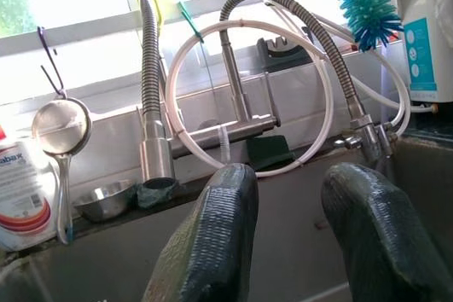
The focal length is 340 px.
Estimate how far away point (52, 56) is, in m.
0.48
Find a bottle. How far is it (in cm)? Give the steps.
Position in the image: (26, 177)
Edges: (26, 137), (26, 247)
Apparent span = 247 - 137 = 110 px
True span ~ 13.6 cm
Distance from the camera = focal length * true span / apparent span = 340 * 13.6 / 110 = 42.0 cm
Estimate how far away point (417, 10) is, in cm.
47.5
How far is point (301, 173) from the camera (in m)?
0.50
